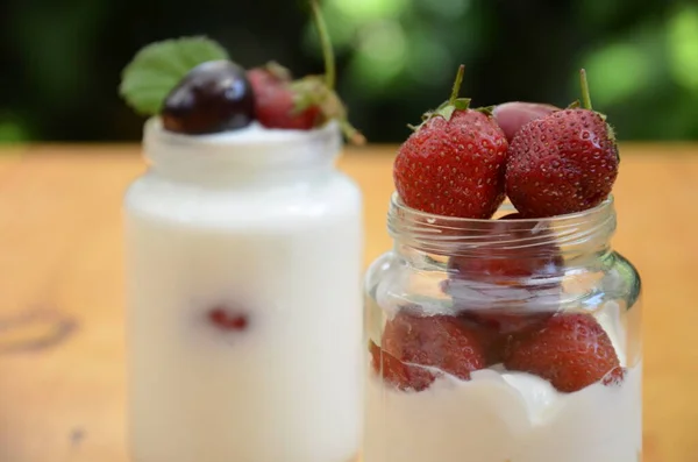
For the dark cherry seen at <209, 100>, is its width over 1 cm?
Options: Yes | No
Yes
For the red strawberry seen at <454, 162>, is its width over 5 cm?
Options: Yes | No
No
How long is the glass jar rim seen at <499, 229> from one end to the other?
Options: 5.7 cm | 1.4 cm | 2.9 cm | 11.4 cm
5.7 cm
Which is the closer of the two, the dark cherry seen at <209, 100> or the glass jar rim seen at <499, 229>?
Options: the dark cherry | the glass jar rim
the glass jar rim
I'd like the distance from the camera to the red strawberry seen at <454, 162>.
Options: 42.0 cm | 11.4 cm | 21.9 cm
42.0 cm
